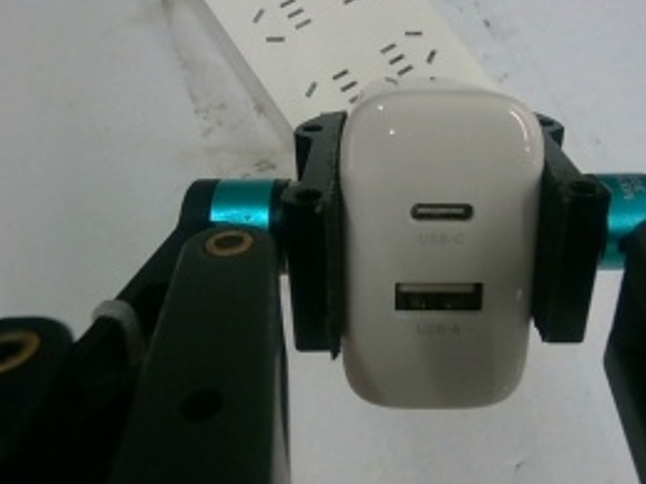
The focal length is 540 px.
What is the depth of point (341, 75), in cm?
23.0
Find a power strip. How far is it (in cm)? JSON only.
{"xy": [334, 28], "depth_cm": 23.7}
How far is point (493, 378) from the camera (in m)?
0.100
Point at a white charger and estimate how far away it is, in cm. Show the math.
Location: (441, 142)
Edges: (442, 85), (442, 405)
Apparent size = 405 - 85 = 320 px
Actual size ≈ 5.9 cm
Depth = focal length * actual size / apparent size = 540 * 5.9 / 320 = 10.0 cm
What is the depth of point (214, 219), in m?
0.091
